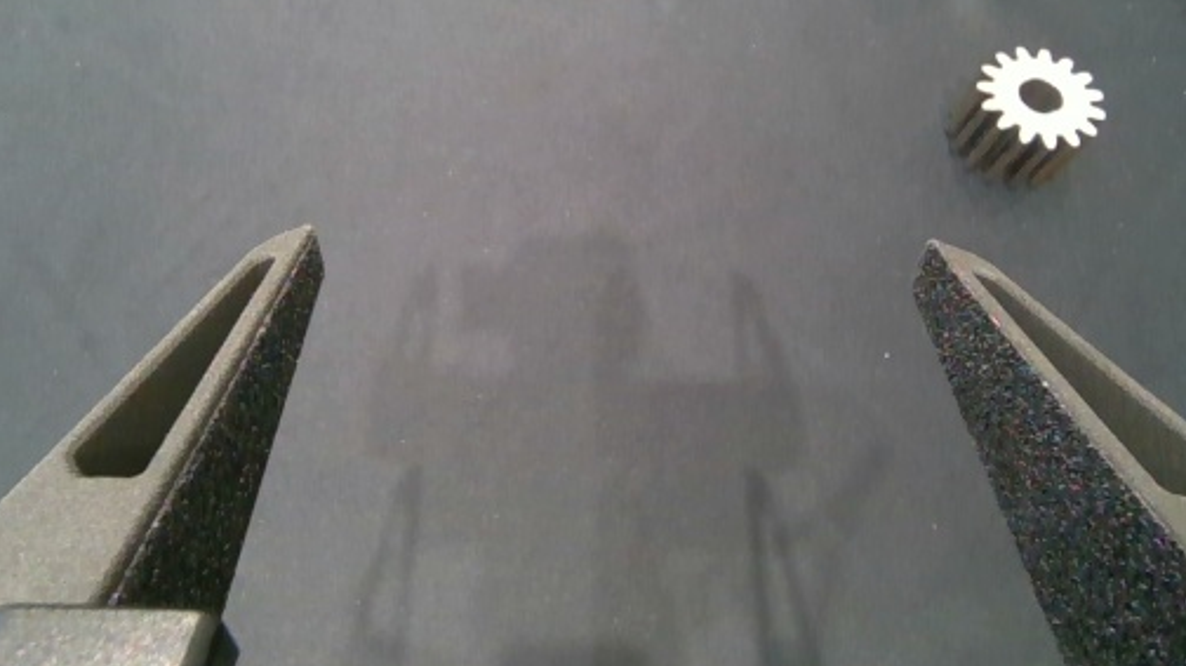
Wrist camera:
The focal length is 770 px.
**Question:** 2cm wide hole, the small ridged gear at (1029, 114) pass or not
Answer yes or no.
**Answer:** No.

